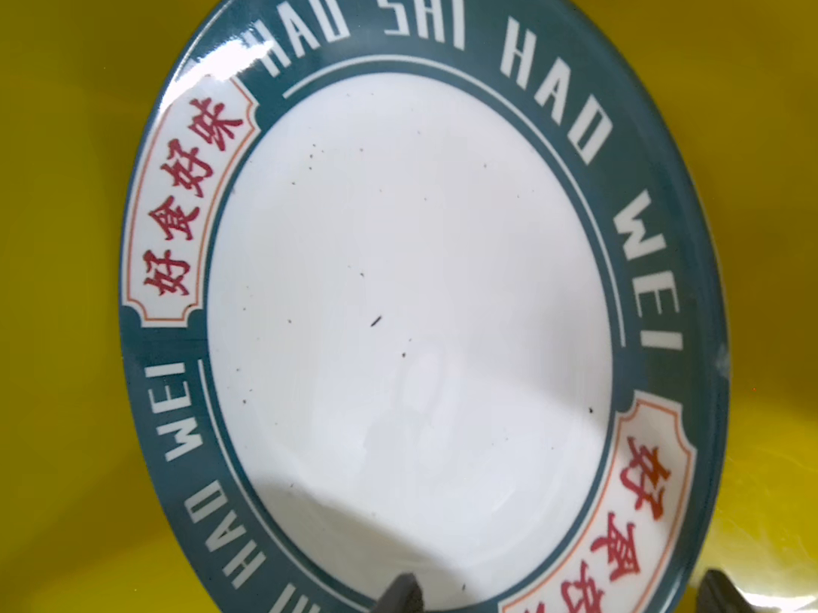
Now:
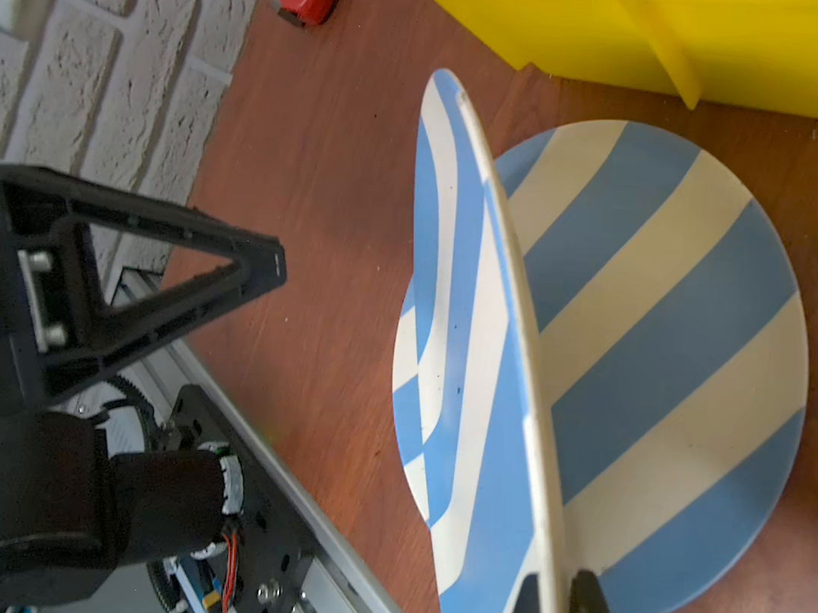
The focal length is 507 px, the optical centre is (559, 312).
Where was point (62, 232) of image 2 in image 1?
out of view
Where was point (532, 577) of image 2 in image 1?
moved
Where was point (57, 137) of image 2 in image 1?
out of view
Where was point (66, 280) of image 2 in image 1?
out of view
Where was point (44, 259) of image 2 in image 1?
out of view
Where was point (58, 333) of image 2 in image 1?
out of view
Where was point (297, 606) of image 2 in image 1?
out of view
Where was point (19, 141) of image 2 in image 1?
out of view
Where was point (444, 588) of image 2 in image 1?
out of view
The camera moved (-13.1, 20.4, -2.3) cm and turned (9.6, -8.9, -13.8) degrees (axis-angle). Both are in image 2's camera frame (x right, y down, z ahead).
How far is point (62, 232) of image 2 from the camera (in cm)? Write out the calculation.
Same point in image 1: out of view, so can't triangulate
Depth ≈ 16.2 cm
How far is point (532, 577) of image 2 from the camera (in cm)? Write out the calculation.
Same point in image 1: it moved, so can't triangulate
Depth ≈ 8.4 cm
